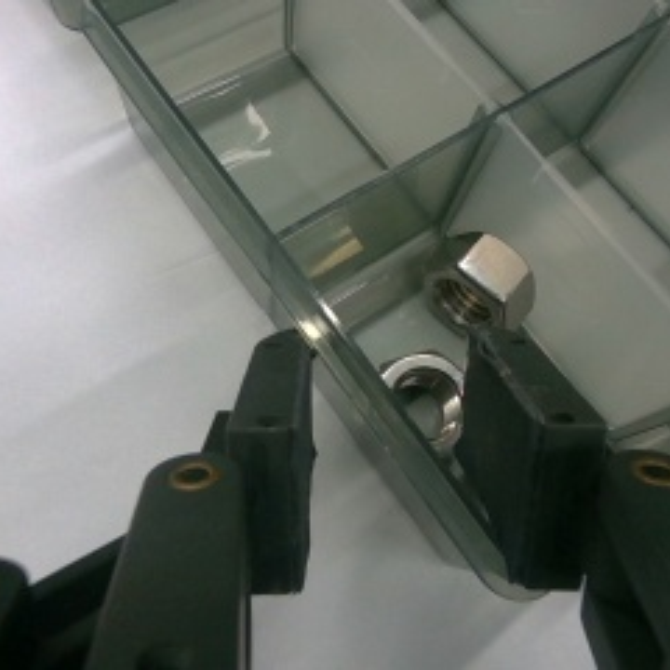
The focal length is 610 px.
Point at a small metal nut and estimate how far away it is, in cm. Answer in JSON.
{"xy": [481, 288], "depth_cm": 12.0}
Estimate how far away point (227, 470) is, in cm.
6.6
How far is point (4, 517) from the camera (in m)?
0.115
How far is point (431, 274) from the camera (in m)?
0.131
